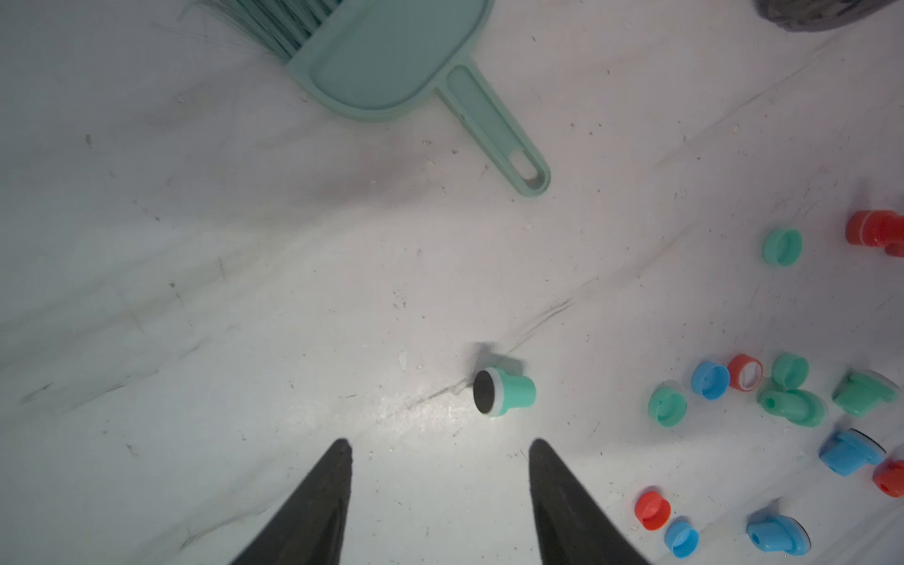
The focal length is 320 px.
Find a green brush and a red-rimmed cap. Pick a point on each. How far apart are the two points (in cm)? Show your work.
Green brush: at (372, 55), depth: about 15.6 cm
Red-rimmed cap: at (745, 369), depth: about 24.2 cm
Gap in the image plane: about 31.5 cm
Depth gap = 24.2 - 15.6 = 8.6 cm
Total distance = sqrt(gap in the image plane^2 + depth gap^2) = sqrt(31.5^2 + 8.6^2) = 32.7 cm
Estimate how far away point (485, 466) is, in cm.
21.6
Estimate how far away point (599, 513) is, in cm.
6.7
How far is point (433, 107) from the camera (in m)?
0.172
